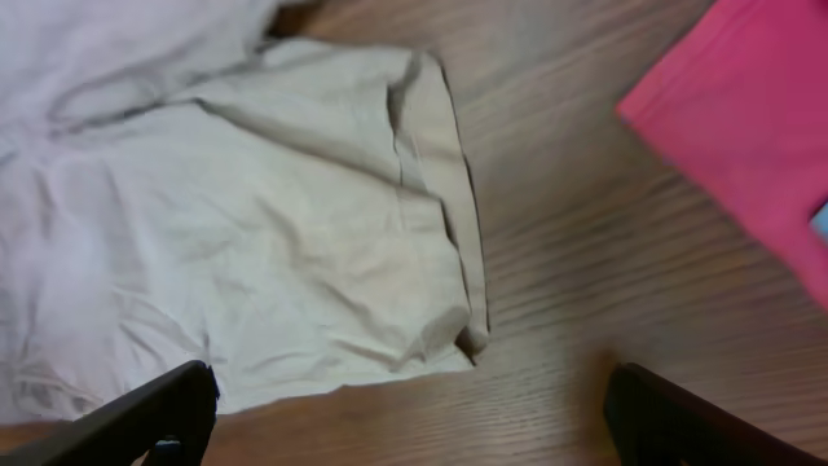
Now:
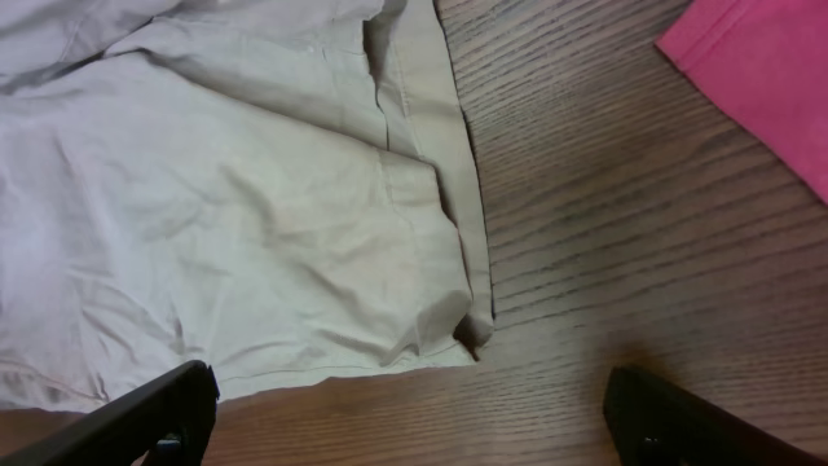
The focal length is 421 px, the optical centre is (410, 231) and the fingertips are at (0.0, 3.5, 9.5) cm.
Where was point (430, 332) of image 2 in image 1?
[434, 341]
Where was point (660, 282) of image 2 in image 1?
[626, 298]
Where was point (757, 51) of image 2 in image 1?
[693, 115]
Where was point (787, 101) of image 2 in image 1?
[714, 154]
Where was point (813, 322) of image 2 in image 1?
[752, 331]
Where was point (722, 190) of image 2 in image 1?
[671, 224]
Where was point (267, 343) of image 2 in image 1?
[287, 354]
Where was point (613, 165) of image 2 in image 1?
[585, 202]
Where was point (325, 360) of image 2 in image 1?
[339, 368]
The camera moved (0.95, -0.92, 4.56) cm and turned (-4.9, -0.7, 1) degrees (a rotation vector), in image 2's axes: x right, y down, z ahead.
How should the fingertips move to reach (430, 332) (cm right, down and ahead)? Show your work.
Match in image 1: (434, 341)
Lens distortion: small
Corrected for the turn = (434, 341) rotated by (4.9, 0.7, -1) degrees = (440, 303)
Shift in y = 303 - 332 = -29 px
Pixels from centre = 303 - 231 = 72 px
Depth = (focal length * move down - pixels from centre * move ahead) / shift = (421 * (-0.92) - 72 * 4.56) / (-29) = (-387.32 - 328.32) / (-29) = -715.64 / (-29) = 24.7 cm
Right of the camera = (x - centre x) * depth / focal length = (430 - 410) * 24.7 / 421 = 1.2 cm
Down from the camera = (y - centre y) * depth / focal length = (332 - 231) * 24.7 / 421 = 5.9 cm
From the fingertips = (right, down, depth) - fingertips = (1.2, 5.9, 24.7) - (0.0, 3.5, 9.5) = (1.2, 2.4, 15.2) cm
Would the fingertips close on that exact spot? no
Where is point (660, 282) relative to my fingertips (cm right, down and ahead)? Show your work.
Match in image 1: (626, 298)
Lens distortion: small
Corrected for the turn = (626, 298) rotated by (4.9, 0.7, -1) degrees = (631, 258)
Shift in x = 631 - 660 = -29 px
Pixels from centre = 631 - 410 = 221 px
Depth = (focal length * move right - pixels from centre * move ahead) / shift = (421 * 0.95 - 221 * 4.56) / (-29) = (399.95 - 1007.76) / (-29) = -607.81 / (-29) = 21.0 cm
Right of the camera = (x - centre x) * depth / focal length = (660 - 410) * 21.0 / 421 = 12.5 cm
Down from the camera = (y - centre y) * depth / focal length = (282 - 231) * 21.0 / 421 = 2.5 cm
From the fingertips = (right, down, depth) - fingertips = (12.5, 2.5, 21.0) - (0.0, 3.5, 9.5) = (12.5, -1.0, 11.5) cm
Would the fingertips close on that exact spot? no
